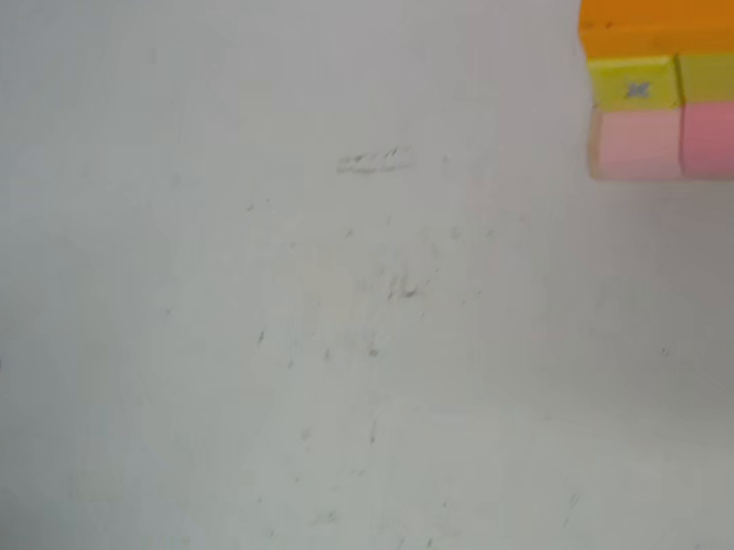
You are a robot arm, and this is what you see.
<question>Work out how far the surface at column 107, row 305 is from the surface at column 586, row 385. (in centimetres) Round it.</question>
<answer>24 cm</answer>
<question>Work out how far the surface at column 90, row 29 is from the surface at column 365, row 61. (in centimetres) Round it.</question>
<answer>19 cm</answer>
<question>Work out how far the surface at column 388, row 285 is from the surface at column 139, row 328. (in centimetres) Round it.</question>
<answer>13 cm</answer>
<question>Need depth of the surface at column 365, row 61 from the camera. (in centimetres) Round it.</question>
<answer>34 cm</answer>
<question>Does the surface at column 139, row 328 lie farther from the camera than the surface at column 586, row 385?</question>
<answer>yep</answer>
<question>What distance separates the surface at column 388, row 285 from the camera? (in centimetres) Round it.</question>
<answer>30 cm</answer>
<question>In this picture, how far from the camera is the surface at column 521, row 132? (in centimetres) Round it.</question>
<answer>28 cm</answer>
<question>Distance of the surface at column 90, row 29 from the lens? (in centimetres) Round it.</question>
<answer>44 cm</answer>
